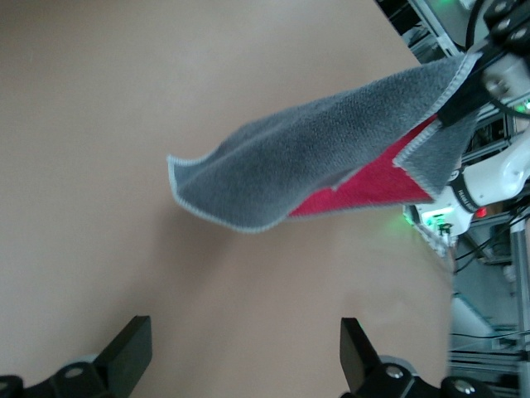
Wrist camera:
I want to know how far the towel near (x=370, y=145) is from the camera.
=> It's roughly 0.243 m from the lens.
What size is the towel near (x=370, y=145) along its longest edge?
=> I'd guess 0.277 m.
